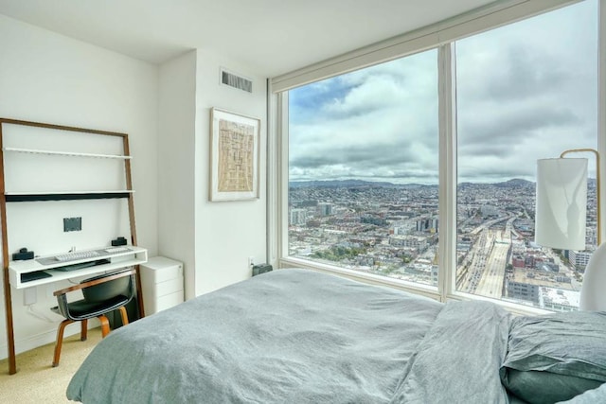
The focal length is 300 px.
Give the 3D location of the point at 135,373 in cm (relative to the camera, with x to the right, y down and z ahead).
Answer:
(-63, 64, 111)

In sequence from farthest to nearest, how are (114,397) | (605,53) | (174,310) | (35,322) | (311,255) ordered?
1. (311,255)
2. (35,322)
3. (605,53)
4. (174,310)
5. (114,397)

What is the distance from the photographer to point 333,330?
1.39 meters

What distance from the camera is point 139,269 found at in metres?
2.96

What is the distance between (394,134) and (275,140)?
1.51 metres

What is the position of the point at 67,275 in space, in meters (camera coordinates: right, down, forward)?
(-1.87, 0.59, 2.36)

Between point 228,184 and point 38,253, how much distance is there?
5.65 feet

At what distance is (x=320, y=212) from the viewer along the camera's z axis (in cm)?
356

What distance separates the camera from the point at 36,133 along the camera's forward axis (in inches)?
99.4

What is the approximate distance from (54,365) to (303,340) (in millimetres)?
2211

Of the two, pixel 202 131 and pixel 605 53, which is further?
pixel 202 131

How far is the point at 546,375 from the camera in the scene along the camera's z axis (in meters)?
0.91

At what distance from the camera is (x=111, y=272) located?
271 cm

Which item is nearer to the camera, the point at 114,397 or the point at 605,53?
the point at 114,397

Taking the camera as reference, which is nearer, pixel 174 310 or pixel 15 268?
pixel 174 310

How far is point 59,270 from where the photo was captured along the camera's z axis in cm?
243

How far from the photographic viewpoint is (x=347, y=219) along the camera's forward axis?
3.34m

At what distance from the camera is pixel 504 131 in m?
2.30

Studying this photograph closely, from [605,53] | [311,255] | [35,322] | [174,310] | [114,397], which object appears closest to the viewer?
[114,397]

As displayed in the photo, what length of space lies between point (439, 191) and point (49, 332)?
365 cm

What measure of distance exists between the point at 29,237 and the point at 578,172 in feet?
12.9

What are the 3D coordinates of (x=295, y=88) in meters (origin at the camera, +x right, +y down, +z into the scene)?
(-0.09, -1.38, 3.61)

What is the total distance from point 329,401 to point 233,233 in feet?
8.44
